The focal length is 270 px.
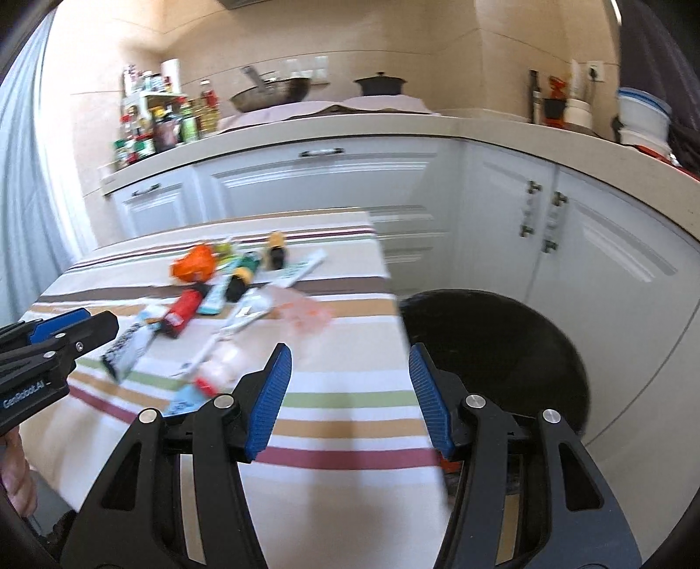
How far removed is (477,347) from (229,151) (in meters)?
0.769

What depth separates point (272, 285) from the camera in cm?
26.5

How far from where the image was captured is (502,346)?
354mm

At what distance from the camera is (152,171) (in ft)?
2.079

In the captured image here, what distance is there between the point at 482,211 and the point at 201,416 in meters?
0.764

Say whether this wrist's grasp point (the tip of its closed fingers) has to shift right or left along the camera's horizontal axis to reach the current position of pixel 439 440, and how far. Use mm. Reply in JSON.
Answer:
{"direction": "right", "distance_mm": 26}

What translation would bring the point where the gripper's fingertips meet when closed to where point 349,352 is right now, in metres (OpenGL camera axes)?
(-0.002, -0.016, -0.068)

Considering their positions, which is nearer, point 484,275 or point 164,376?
point 164,376

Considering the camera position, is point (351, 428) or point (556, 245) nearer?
point (351, 428)

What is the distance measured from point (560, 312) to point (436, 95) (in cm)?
111.5

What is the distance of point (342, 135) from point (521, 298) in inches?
24.26

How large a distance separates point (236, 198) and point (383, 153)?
458 millimetres

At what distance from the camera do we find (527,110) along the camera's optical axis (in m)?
0.659

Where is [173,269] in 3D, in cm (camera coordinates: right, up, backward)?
(-20.6, 1.5, -26.3)

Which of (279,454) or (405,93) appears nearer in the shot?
(279,454)

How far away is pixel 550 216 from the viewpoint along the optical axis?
0.374m

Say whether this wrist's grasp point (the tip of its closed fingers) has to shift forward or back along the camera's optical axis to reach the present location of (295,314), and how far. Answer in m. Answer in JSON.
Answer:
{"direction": "forward", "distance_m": 0.101}

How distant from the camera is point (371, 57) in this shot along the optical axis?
3.095ft

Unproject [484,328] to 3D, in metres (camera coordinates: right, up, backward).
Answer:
(0.199, -0.070, -0.366)

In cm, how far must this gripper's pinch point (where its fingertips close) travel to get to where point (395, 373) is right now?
6.2

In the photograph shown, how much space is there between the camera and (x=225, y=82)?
94.0 centimetres

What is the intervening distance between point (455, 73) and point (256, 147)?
82.5 centimetres

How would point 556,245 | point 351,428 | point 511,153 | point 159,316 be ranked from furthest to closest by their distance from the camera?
point 511,153
point 556,245
point 159,316
point 351,428

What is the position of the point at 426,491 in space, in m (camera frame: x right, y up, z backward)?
(0.040, -0.110, -0.106)

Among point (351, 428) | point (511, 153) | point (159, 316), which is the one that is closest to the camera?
point (351, 428)

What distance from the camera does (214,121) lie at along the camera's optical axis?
86.3cm

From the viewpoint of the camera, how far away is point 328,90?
1.026m
